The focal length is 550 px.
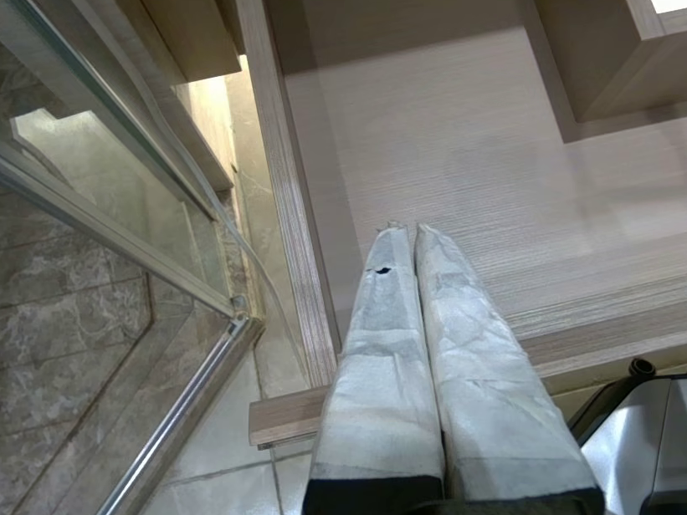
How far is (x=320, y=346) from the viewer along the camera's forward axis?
0.30m

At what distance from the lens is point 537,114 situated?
479 mm

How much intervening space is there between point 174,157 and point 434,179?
26.4 cm

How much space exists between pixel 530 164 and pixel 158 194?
331 mm

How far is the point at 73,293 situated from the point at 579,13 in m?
0.65

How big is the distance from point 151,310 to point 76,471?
204mm

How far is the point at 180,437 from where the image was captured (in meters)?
0.64

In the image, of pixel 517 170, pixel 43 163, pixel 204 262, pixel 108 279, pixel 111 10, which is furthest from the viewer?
pixel 108 279

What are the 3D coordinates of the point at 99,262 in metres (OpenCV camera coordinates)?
(-0.316, 0.007, 0.707)

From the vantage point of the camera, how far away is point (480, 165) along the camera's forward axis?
468 millimetres

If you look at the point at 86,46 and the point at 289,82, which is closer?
the point at 86,46

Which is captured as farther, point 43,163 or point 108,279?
point 108,279

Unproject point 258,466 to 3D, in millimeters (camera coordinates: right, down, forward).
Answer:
(-103, 256, 650)

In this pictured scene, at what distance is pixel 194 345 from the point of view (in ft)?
2.15

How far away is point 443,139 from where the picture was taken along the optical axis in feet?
1.56

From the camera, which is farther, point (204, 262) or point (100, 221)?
point (204, 262)

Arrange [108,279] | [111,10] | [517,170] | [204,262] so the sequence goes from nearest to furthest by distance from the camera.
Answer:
[111,10]
[517,170]
[204,262]
[108,279]

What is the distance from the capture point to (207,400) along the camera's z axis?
0.66 meters

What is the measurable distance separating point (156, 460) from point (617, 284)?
52.8 cm

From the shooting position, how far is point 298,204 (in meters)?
0.33

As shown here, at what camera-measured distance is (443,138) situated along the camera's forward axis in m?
0.48

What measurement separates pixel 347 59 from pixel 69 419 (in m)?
0.52

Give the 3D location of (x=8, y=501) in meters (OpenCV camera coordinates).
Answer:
(-0.387, 0.283, 0.626)
